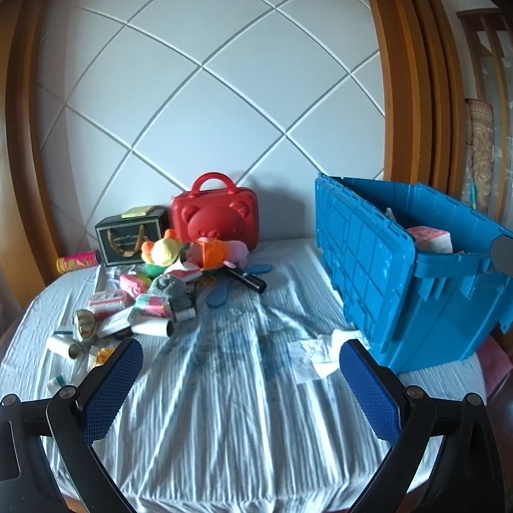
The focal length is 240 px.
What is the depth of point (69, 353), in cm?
44.5
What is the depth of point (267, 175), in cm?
88.7
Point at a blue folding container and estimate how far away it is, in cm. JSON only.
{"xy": [423, 309], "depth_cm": 28.0}
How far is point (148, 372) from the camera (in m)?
0.450
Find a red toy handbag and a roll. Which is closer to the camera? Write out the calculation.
Red toy handbag: at (225, 214), depth ~ 77.8 cm
Roll: at (158, 326), depth ~ 52.4 cm
Depths: 52.4 < 77.8
Closer to the camera: roll
